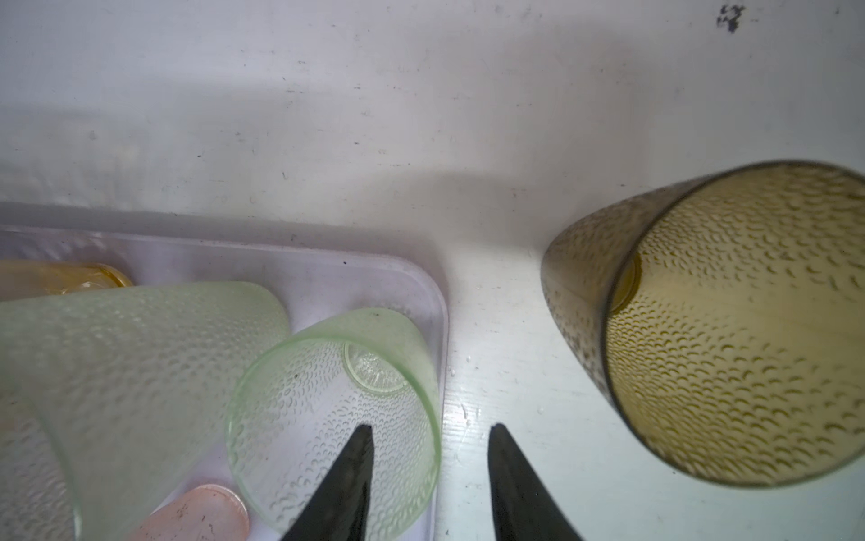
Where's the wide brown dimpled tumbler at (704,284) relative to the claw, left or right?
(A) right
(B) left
A
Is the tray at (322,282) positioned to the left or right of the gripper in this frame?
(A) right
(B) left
B
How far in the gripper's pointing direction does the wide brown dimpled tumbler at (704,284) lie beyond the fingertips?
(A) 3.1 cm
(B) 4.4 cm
B
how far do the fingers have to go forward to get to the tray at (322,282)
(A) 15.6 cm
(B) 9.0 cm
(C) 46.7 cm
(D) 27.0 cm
B
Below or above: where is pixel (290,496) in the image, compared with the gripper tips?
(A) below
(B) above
A
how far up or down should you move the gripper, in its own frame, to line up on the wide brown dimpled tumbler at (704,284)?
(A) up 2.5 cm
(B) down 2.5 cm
A
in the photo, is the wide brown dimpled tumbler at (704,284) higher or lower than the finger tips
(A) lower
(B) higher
B
